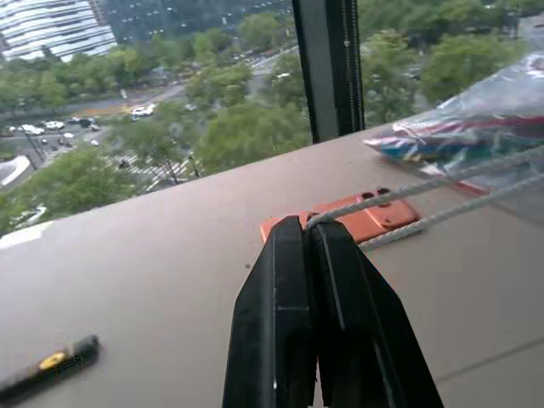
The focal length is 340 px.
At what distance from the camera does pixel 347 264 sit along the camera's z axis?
2.78 inches

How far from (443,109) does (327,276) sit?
0.562 meters

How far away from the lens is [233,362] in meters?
0.057

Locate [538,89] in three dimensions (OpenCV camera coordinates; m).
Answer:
(0.344, -0.150, 0.427)

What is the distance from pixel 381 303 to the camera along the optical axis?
0.211 feet

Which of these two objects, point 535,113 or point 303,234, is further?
point 535,113

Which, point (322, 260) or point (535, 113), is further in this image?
point (535, 113)

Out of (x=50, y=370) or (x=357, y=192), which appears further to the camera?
(x=357, y=192)

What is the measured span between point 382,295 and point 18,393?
0.349 m

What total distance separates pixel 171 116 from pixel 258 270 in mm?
1109

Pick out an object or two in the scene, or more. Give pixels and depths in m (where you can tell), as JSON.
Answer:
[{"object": "pen", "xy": [46, 366], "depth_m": 0.296}, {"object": "white cord", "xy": [399, 192]}]

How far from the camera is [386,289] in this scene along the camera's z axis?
6.7 centimetres

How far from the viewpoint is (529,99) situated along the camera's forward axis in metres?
0.411

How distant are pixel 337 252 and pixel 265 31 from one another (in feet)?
3.684

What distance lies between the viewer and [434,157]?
41.7cm

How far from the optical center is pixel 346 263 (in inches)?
2.79

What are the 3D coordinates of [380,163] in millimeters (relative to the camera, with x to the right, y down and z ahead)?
(151, -58, 466)

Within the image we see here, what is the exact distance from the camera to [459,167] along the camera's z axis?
15.17 inches
